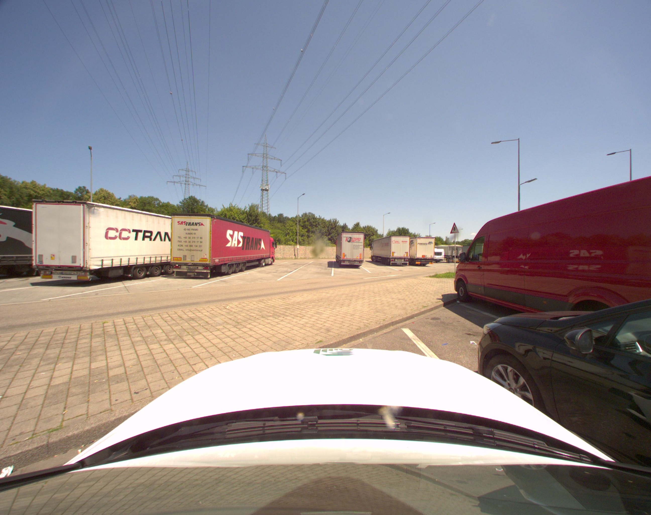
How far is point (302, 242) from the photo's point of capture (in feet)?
172

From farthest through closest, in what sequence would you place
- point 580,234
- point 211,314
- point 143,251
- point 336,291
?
point 143,251 > point 336,291 > point 211,314 > point 580,234

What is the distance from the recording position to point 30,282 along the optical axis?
12.9 metres

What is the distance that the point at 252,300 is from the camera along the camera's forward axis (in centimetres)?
742

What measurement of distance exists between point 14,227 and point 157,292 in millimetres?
10906

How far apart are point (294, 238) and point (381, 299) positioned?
45388 mm

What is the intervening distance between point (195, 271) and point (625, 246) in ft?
56.4

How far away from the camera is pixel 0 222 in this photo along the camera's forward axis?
13.1m

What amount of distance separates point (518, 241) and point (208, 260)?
48.8ft

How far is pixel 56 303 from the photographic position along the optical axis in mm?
8144

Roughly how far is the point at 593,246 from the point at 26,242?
24166mm

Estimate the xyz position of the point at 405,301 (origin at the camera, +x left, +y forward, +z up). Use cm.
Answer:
(-230, 746, -139)

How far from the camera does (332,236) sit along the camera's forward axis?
59.4 meters

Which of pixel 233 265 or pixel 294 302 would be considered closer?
pixel 294 302

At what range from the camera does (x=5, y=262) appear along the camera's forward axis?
43.7 ft

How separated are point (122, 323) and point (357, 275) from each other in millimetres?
15118

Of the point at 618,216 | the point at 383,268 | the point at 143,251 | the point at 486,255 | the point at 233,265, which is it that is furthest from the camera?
the point at 383,268

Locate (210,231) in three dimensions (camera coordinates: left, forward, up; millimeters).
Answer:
(7319, 14930, 1492)

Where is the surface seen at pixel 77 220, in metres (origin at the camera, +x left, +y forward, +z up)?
(11.82, 11.40, 1.62)

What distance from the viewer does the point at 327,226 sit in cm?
6003

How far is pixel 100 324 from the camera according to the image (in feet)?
15.9

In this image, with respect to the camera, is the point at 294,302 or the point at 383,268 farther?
the point at 383,268

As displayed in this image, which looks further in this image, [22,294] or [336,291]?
[22,294]
